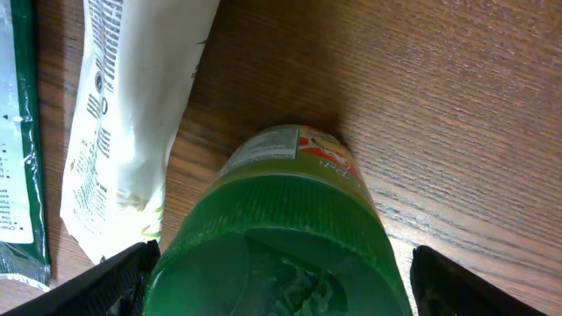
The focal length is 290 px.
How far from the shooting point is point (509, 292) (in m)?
0.16

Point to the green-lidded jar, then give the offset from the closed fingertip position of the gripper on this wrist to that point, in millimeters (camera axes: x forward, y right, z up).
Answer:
[290, 219], offset (-37, 3, 22)

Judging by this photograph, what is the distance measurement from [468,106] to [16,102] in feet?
0.68

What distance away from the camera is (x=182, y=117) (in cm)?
13.9

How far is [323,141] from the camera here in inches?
4.35

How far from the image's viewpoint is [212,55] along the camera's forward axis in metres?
0.13

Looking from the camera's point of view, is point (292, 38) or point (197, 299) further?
point (292, 38)

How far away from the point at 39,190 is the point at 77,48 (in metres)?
0.08

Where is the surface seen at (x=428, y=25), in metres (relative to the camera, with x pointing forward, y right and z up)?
(0.116, 0.061, 0.054)

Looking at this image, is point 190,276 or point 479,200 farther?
point 479,200

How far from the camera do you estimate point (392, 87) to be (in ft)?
0.41

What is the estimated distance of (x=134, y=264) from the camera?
0.08m

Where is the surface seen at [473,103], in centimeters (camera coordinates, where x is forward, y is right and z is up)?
(12.4, 8.6, 2.4)

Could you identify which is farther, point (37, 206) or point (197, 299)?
point (37, 206)

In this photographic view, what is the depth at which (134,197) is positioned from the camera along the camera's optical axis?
4.21 inches

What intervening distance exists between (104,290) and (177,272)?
0.063ft

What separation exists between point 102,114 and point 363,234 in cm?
9.0

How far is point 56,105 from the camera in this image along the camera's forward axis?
0.467ft
